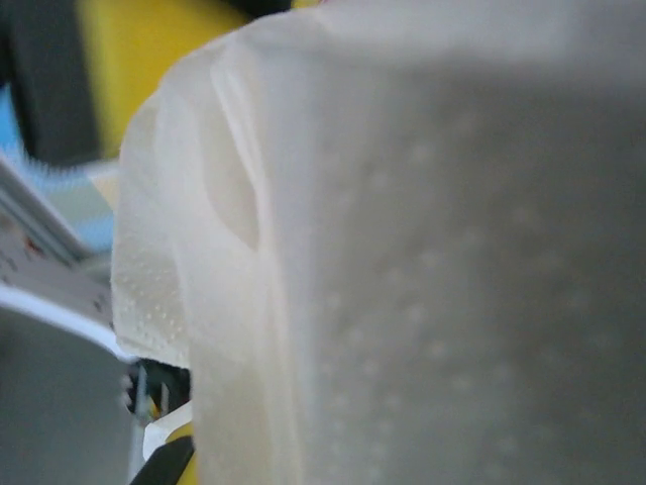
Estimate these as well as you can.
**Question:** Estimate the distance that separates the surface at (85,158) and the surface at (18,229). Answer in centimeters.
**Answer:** Somewhere around 69.3 cm.

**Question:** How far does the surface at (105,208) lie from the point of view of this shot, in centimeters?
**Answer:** Somewhere near 72.1 cm.

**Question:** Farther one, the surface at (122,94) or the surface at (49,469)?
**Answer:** It would be the surface at (49,469).

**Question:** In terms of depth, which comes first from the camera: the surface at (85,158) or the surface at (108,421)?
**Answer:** The closer one is the surface at (85,158).

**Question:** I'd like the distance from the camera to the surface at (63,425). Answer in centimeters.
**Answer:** The camera is 57.0 cm from the surface at (63,425).

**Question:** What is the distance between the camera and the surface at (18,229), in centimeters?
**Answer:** 64.5 cm from the camera.

